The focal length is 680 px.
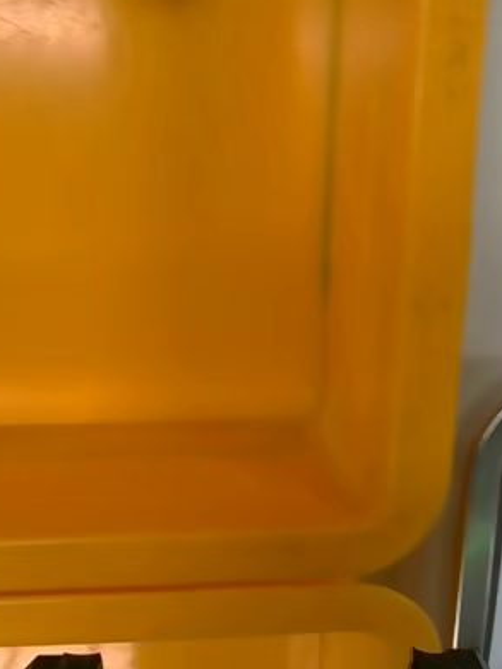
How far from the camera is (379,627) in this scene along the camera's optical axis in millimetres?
182

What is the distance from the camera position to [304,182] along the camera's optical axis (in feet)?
0.704

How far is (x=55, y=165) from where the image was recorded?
0.207 meters

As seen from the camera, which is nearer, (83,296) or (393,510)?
(393,510)

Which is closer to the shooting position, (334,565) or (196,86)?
(334,565)

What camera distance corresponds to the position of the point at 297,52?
205 millimetres

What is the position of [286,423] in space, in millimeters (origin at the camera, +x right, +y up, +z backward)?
(12, -31, -231)

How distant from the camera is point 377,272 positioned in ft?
0.572

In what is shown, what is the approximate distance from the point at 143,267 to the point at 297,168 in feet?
0.190

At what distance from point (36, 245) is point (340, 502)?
0.397 ft

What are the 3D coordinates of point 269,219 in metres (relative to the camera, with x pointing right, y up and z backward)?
(0.006, 0.037, -0.217)

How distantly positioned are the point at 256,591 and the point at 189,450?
53mm

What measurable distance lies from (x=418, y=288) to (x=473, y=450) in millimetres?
89

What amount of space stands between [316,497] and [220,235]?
8.7 cm

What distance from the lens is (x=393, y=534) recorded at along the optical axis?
6.83 inches

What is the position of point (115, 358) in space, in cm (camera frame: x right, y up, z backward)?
(-4.4, -0.8, -22.3)

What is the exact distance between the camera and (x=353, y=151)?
0.195m

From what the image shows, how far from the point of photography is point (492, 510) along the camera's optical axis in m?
0.218

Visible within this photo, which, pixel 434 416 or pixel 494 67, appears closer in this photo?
pixel 434 416

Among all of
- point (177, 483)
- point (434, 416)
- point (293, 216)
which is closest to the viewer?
point (434, 416)

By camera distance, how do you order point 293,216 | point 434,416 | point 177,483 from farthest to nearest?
point 293,216
point 177,483
point 434,416

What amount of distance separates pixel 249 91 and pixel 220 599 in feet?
0.484

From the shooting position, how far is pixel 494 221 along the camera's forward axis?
0.224 metres
